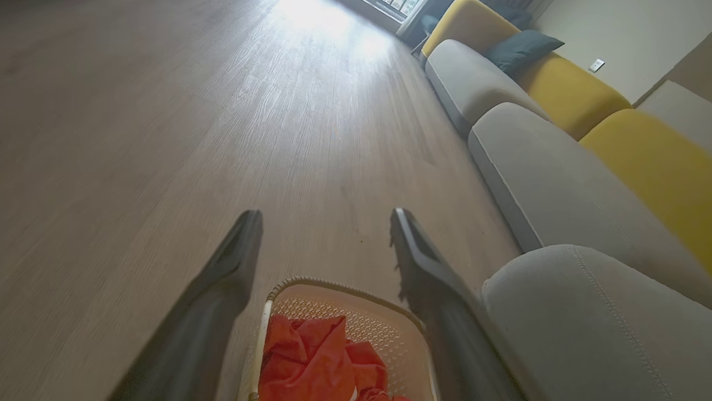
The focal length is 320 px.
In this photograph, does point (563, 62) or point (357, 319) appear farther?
point (563, 62)

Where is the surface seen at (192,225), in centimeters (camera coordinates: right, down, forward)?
(-33.3, 5.0, 63.5)

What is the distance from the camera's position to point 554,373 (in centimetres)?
58.6

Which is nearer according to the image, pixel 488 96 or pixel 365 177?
pixel 365 177

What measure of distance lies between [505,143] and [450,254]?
74.3cm

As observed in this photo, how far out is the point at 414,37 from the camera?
3207 mm

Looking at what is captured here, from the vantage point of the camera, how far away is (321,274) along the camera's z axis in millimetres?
721

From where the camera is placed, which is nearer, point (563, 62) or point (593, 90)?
point (593, 90)

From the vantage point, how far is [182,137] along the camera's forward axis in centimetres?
77.6

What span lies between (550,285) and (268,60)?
1.27 meters

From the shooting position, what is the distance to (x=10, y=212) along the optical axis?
18.57 inches

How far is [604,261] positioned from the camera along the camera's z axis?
65.0cm

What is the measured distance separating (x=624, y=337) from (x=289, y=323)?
20.94 inches

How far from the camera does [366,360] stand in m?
0.56

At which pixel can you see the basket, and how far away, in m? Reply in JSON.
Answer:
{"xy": [370, 330], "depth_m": 0.596}

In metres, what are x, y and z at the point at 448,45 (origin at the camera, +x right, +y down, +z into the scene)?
(0.690, -1.165, 2.378)

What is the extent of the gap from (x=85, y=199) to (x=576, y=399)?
0.91m

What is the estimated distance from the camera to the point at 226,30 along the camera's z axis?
132.0 centimetres
